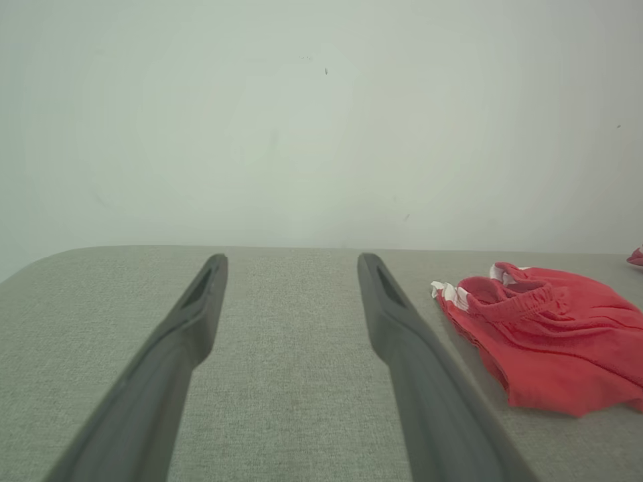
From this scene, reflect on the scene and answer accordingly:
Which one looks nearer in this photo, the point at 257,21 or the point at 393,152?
the point at 257,21

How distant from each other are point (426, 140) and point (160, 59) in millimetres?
471

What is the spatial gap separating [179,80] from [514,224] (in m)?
0.692

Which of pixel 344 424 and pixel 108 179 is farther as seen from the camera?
pixel 108 179

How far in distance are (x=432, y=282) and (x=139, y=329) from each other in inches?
12.78

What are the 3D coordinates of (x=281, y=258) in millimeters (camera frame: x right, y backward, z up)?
(-53, -428, -24)

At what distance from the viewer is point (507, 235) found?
0.705 m

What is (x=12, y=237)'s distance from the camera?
22.06 inches

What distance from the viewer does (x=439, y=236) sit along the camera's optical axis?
0.685 m

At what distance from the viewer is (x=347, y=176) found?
61.1 centimetres

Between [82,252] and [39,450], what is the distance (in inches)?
12.65

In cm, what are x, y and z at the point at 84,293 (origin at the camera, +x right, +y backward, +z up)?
(-26.1, -32.6, -5.8)

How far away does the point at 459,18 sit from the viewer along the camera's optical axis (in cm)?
54.3

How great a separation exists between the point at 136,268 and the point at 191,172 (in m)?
0.242

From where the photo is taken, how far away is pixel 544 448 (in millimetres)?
218

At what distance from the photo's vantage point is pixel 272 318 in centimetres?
30.4

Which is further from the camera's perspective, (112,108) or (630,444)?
(112,108)

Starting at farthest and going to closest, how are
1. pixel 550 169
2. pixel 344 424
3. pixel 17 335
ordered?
1. pixel 550 169
2. pixel 17 335
3. pixel 344 424

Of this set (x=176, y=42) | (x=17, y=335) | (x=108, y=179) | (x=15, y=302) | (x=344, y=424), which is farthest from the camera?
(x=108, y=179)

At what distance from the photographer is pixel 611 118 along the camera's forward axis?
64.1cm

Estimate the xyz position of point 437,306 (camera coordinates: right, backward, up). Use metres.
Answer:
(0.120, -0.346, -0.069)

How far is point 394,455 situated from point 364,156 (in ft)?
1.626

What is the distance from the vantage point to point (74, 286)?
338mm
